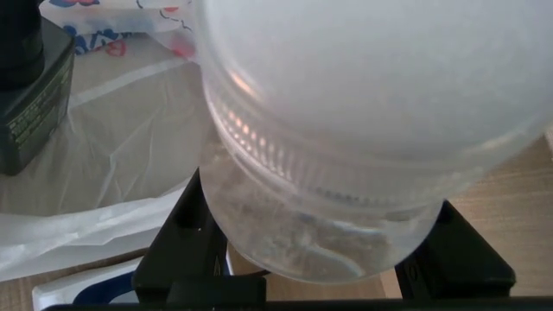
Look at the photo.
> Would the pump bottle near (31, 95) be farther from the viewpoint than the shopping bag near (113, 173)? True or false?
False
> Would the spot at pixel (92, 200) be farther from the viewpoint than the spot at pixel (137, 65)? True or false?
False
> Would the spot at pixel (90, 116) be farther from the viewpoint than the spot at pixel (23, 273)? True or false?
True
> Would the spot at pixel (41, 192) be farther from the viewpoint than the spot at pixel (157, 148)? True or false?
False
